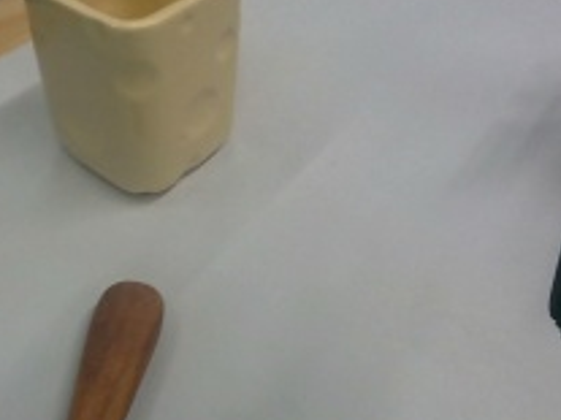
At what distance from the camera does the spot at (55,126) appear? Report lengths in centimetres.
31.0 centimetres.
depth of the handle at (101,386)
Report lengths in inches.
Estimated at 9.0 inches.
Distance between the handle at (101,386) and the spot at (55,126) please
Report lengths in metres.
It's about 0.152 metres.
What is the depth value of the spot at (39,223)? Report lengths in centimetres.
Maybe 29.6 centimetres.
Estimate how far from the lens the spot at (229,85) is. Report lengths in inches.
12.0 inches or so.
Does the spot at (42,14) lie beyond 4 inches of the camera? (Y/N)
Y
